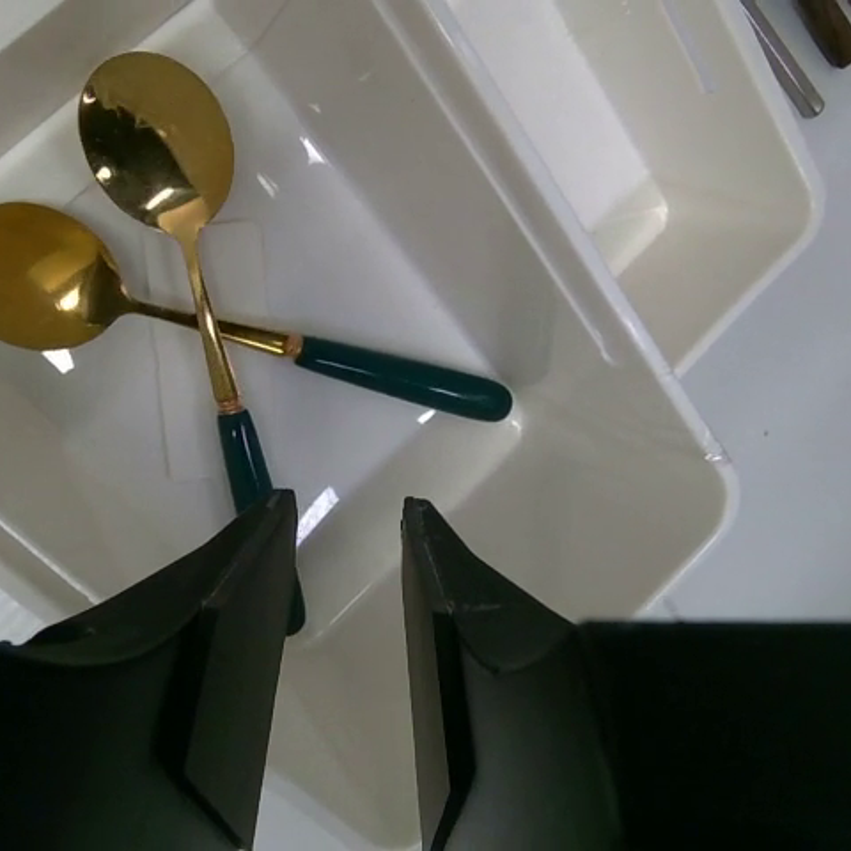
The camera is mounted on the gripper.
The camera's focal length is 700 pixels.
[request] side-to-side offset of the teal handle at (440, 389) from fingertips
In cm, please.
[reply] right: 2.9
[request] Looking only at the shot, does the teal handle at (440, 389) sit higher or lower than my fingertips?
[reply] higher
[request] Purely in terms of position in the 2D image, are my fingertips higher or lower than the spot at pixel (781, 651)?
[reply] higher
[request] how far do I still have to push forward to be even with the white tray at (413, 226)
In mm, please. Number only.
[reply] 110
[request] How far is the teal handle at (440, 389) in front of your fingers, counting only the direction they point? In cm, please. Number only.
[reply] 8.4
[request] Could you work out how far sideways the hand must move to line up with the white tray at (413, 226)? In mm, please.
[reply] right: 18
